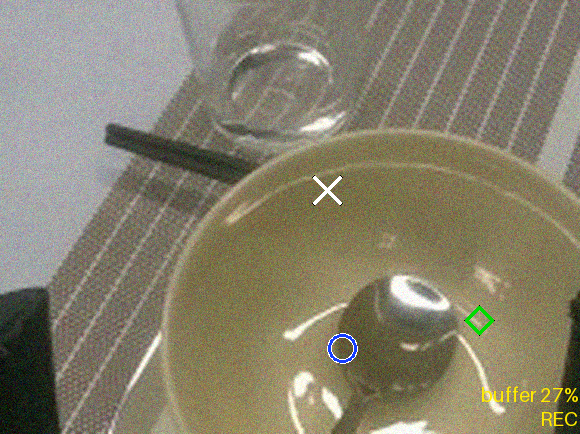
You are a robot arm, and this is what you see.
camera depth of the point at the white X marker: 20.5 cm
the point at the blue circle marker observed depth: 20.8 cm
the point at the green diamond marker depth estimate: 22.0 cm
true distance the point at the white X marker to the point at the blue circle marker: 4.9 cm
